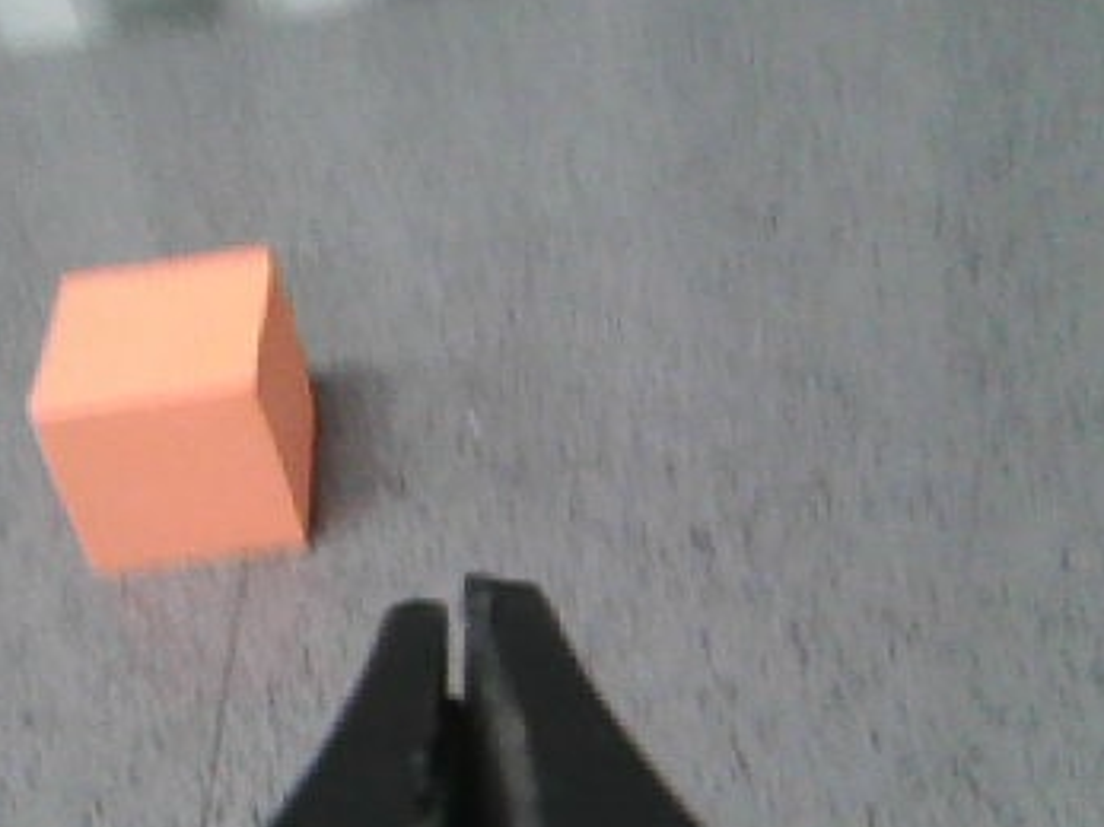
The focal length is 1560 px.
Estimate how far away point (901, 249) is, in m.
0.500
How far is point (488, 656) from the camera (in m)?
0.101
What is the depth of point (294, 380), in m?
0.450
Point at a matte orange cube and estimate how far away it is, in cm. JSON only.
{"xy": [170, 396], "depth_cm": 40.1}
